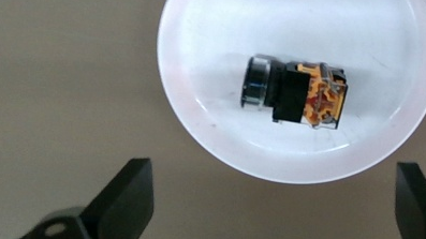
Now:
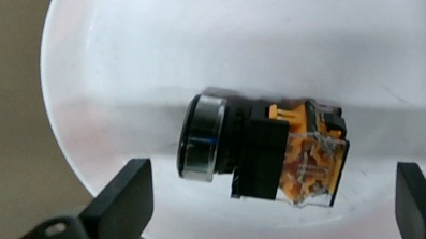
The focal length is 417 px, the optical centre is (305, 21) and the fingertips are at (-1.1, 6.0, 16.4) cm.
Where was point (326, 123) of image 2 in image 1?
[333, 75]
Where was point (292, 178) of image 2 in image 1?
[311, 109]
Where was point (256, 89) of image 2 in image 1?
[289, 56]
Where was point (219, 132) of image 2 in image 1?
[267, 80]
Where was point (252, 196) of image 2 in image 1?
[286, 120]
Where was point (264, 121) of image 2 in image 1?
[295, 72]
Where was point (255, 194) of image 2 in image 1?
[288, 119]
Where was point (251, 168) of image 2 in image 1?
[286, 102]
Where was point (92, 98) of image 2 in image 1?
[184, 58]
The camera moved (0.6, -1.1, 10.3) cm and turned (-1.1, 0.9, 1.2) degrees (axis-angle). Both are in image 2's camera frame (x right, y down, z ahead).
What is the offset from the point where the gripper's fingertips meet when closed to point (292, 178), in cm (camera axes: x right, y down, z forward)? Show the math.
Same point in image 1: (311, 109)
Lens distortion: small
With the camera's turn undone = (311, 109) rotated by (1.1, -0.9, -1.2) degrees = (306, 101)
Shift in y = 101 - 178 = -77 px
Pixels from centre = 101 - 21 = 80 px
Depth = (focal length * move down - pixels from centre * move ahead) / shift = (417 * (-1.1) - 80 * 10.3) / (-77) = (-458.7 - 824) / (-77) = -1282.7 / (-77) = 16.7 cm
Right of the camera = (x - centre x) * depth / focal length = (292 - 305) * 16.7 / 417 = -0.5 cm
Down from the camera = (y - centre y) * depth / focal length = (178 - 21) * 16.7 / 417 = 6.3 cm
From the fingertips = (right, down, depth) - fingertips = (-0.5, 6.3, 16.7) - (-1.1, 6.0, 16.4) = (0.6, 0.3, 0.3) cm
Between the fingers? yes
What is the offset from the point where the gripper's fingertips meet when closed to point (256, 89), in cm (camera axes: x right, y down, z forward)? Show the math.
Same point in image 1: (289, 56)
Lens distortion: small
With the camera's turn undone = (289, 56) rotated by (1.1, -0.9, -1.2) degrees = (283, 48)
Shift in y = 48 - 89 = -41 px
Pixels from centre = 48 - 21 = 27 px
Depth = (focal length * move down - pixels from centre * move ahead) / shift = (417 * (-1.1) - 27 * 10.3) / (-41) = (-458.7 - 278.1) / (-41) = -736.8 / (-41) = 18.0 cm
Right of the camera = (x - centre x) * depth / focal length = (256 - 305) * 18.0 / 417 = -2.1 cm
Down from the camera = (y - centre y) * depth / focal length = (89 - 21) * 18.0 / 417 = 2.9 cm
From the fingertips = (right, down, depth) - fingertips = (-2.1, 2.9, 18.0) - (-1.1, 6.0, 16.4) = (-1.0, -3.1, 1.6) cm
Between the fingers? no
